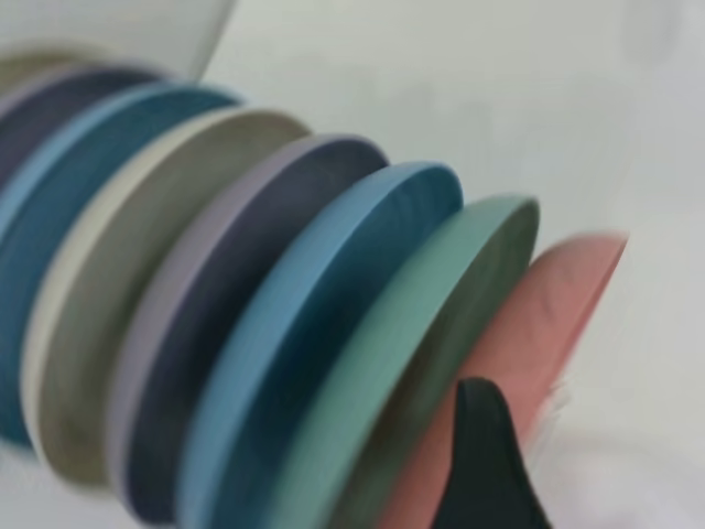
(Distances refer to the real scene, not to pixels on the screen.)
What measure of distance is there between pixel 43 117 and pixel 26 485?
0.272m

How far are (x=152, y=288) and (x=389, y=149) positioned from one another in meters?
0.234

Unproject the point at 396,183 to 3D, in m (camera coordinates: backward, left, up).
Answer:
(-0.250, -0.013, 0.033)

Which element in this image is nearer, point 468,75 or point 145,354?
point 145,354

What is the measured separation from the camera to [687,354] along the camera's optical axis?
0.375m

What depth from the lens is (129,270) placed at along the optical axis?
24.6 cm

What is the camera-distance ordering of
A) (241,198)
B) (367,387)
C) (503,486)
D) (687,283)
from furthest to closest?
(687,283) → (241,198) → (367,387) → (503,486)

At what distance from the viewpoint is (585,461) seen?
37.5 cm

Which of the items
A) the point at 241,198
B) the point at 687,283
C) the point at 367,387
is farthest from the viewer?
the point at 687,283

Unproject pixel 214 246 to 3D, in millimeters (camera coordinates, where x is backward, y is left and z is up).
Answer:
(-227, 49, 9)

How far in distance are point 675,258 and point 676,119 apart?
83 mm

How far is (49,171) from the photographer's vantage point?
0.244 m

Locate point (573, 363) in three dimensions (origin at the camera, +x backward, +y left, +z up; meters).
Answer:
(-0.386, -0.121, -0.052)

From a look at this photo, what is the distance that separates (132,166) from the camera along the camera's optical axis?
24.7cm

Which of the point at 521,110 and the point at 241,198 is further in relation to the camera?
the point at 521,110

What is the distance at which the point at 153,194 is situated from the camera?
9.73 inches

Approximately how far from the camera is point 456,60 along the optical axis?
43.4 centimetres

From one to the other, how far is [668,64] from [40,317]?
14.45 inches

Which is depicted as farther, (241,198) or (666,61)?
(666,61)

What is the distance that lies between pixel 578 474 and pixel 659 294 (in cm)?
11.0

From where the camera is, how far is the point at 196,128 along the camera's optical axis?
262 millimetres

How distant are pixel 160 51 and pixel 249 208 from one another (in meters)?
0.254

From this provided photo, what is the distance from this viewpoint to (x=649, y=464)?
36.9 cm
